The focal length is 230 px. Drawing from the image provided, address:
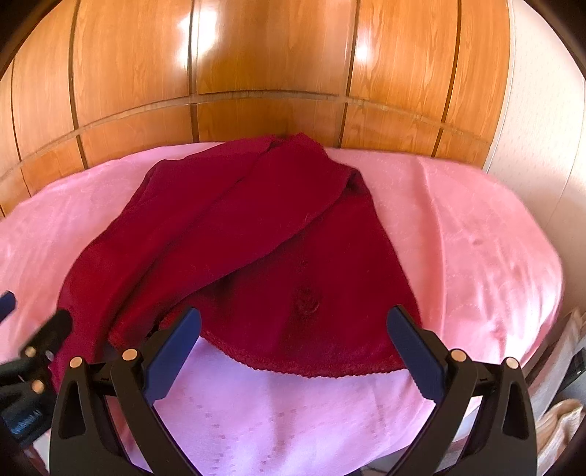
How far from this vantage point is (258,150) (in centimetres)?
45.3

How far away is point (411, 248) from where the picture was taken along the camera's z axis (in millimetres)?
264

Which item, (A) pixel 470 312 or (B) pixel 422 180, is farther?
(B) pixel 422 180

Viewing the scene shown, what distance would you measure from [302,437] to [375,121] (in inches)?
28.98

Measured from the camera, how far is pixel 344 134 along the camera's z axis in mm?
603

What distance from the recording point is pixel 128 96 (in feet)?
1.309

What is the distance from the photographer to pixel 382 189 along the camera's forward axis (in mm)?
393

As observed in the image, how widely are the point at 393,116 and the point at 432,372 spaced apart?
28.50 inches

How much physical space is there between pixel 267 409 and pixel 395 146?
77.1 centimetres

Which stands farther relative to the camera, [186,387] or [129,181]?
[129,181]

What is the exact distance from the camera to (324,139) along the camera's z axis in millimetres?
610

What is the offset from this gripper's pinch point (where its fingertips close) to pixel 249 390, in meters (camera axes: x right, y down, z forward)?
(-0.036, 0.088, 0.033)

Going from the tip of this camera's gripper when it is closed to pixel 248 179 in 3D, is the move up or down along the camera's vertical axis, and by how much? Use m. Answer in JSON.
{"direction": "up", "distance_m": 0.148}

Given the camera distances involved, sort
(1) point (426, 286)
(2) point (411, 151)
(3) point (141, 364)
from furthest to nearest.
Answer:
(2) point (411, 151), (1) point (426, 286), (3) point (141, 364)

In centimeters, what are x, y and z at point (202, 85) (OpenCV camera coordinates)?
(-22.7, -41.4, 44.4)

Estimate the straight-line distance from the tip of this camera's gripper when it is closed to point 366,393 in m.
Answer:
0.117

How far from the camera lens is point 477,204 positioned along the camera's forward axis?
15.97 inches

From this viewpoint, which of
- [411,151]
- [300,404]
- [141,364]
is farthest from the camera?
[411,151]

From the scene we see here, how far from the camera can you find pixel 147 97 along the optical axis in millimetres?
423

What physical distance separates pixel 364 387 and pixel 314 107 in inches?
24.68

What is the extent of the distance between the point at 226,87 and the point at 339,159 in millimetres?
349

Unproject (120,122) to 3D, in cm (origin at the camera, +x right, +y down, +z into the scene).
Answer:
(-49.2, -35.7, 44.1)

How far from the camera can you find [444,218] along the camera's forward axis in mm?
320

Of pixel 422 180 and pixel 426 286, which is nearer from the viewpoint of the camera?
pixel 426 286

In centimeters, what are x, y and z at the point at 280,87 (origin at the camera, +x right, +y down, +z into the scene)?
(-2.5, -41.2, 48.4)

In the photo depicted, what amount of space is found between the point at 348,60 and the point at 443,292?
593 mm

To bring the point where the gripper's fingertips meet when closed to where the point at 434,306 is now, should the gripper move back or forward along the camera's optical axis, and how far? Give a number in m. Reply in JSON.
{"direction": "forward", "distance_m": 0.065}
